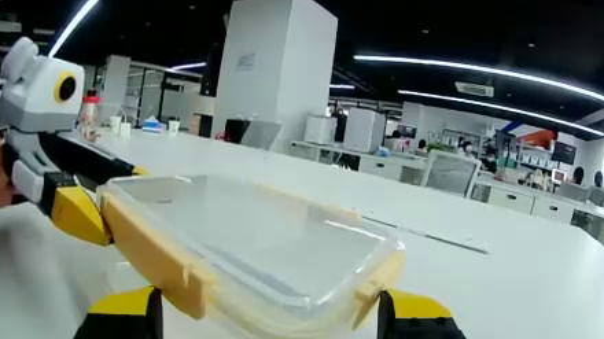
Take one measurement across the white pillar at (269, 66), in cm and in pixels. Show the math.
Actual size ≈ 144.9 cm
Edge pixels: (223, 59), (330, 76)
Size in pixels = √((330 − 223)² + (76 − 59)²) = 108 px
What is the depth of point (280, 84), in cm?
313.2
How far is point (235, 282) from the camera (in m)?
0.106
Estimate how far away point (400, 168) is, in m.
2.380
